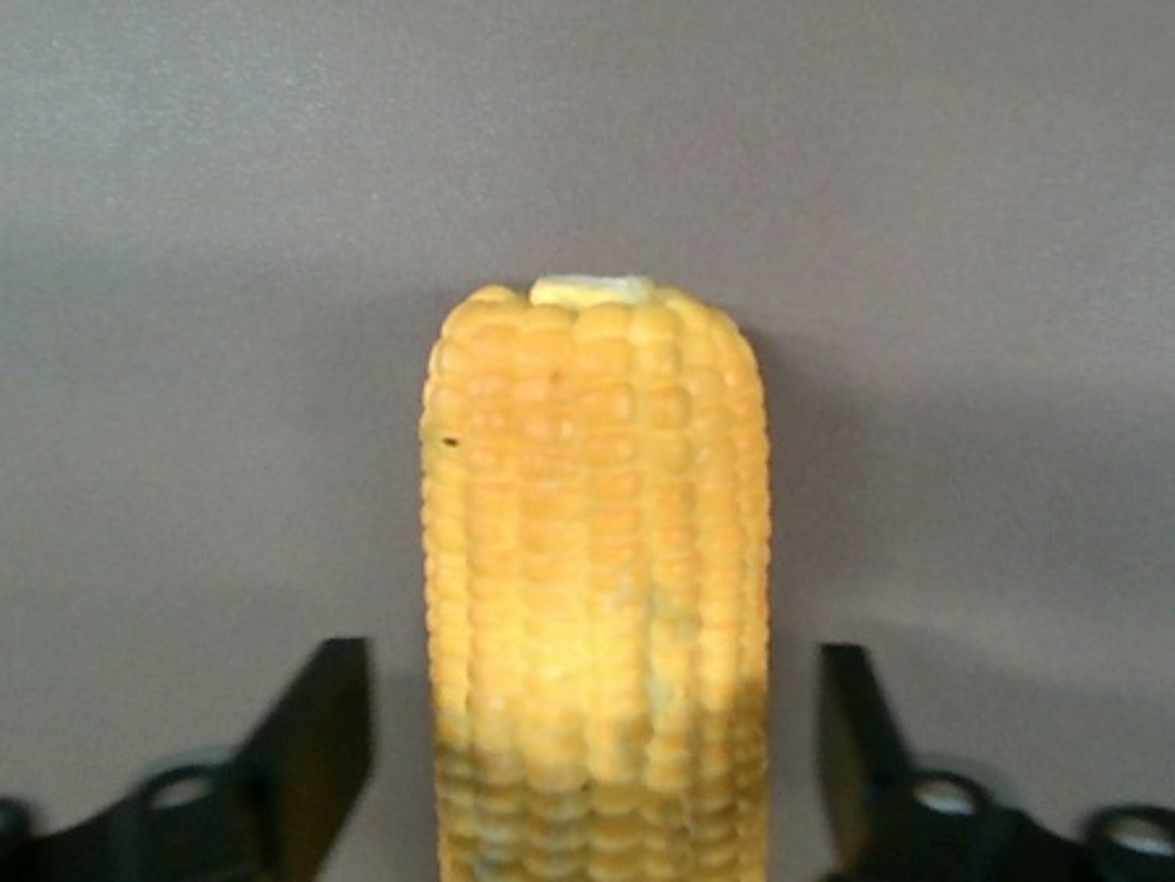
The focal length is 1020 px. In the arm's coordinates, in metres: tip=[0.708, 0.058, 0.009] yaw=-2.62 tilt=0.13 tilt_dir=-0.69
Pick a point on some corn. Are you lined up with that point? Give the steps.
Corn: at (600, 527)
Going straight down, the gripper lands at: (602, 686)
Error right in the image ≈ 0.004 m
Error up in the image ≈ 0.033 m
Image right, in the arm's axes = (cos(yaw), sin(yaw)) = (cos(-2.62), sin(-2.62)) = (-0.867, -0.498)
Image up, in the arm's axes = (-sin(yaw), cos(yaw)) = (0.498, -0.867)
Move = error right × image right + error up × image up = 0.004 × (-0.867, -0.498) + 0.033 × (0.498, -0.867) = (0.013, -0.031) m
Goal = tip + move = (0.708, 0.058) + (0.013, -0.031) = (0.721, 0.027) m
Length of the move = √(0.013² + (-0.031)²) = 0.034 m
Lined up (within 0.02 m)? 0.034 ≥ 0.02, so no
